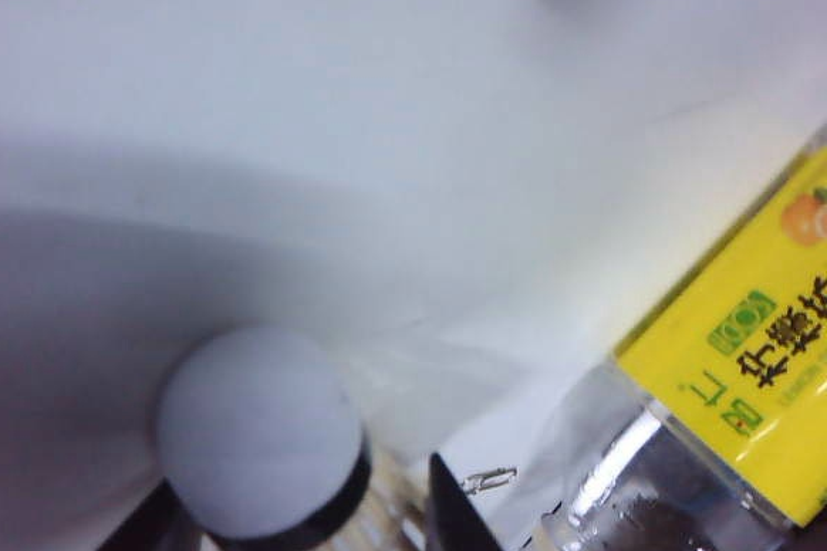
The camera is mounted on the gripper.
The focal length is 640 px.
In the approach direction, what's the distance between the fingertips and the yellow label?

It's 6.2 cm.

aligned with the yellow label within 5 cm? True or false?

false

